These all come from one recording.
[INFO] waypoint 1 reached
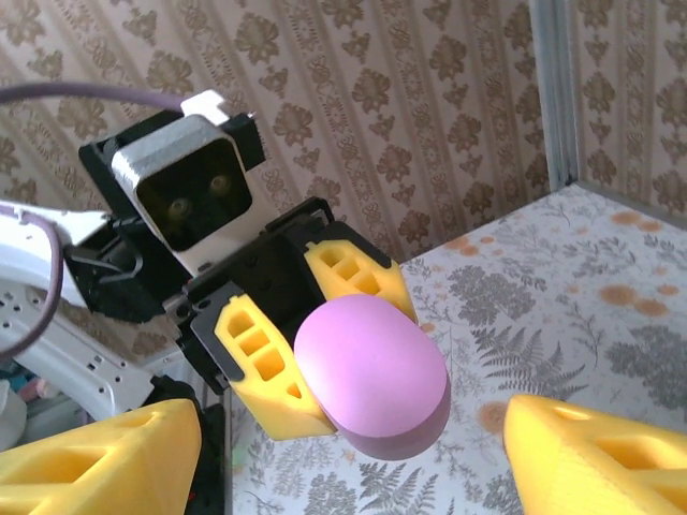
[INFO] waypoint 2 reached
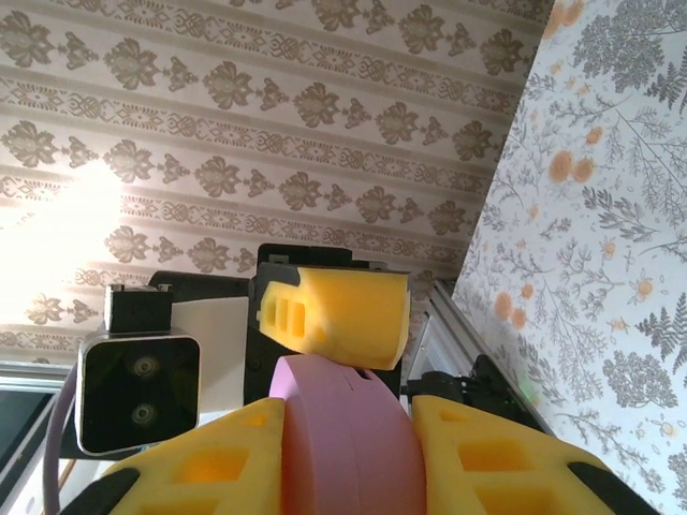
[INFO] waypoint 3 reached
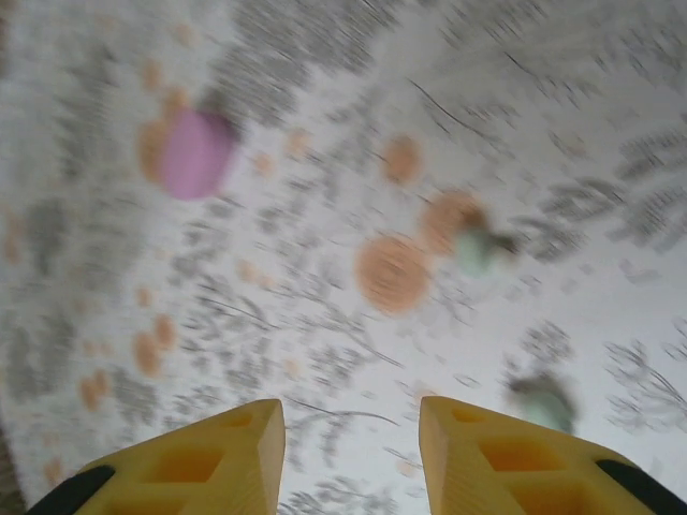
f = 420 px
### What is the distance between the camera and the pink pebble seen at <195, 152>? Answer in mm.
The camera is 248 millimetres from the pink pebble seen at <195, 152>.

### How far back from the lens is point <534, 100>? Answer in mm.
It's about 162 millimetres away.

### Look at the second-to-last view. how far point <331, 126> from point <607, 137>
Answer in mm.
Roughly 389 millimetres in a straight line.

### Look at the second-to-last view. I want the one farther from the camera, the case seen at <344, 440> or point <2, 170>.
Point <2, 170>, it's more distant.

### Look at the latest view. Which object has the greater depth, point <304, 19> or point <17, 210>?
Point <17, 210> sits farther back.

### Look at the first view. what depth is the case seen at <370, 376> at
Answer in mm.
Maybe 125 millimetres.

